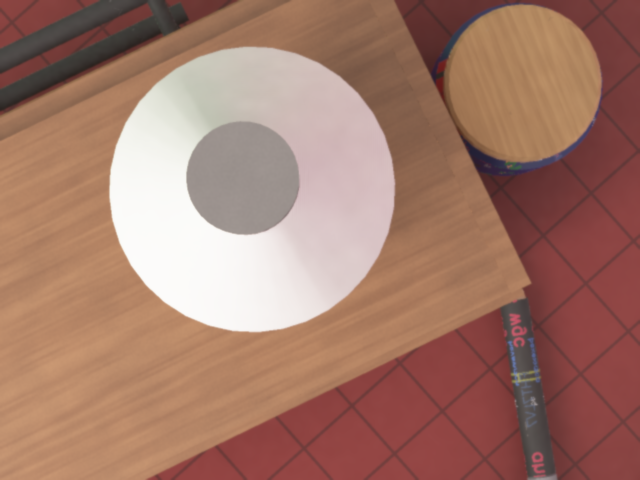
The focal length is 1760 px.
How far away does the jar at column 519, row 87 sit from the point where this was shot in mm?
Roughly 902 mm.
please estimate depth for the marker at column 528, row 390
[mm]
Roughly 984 mm.
Estimate depth: the spot at column 538, row 127. [mm]
Roughly 902 mm.
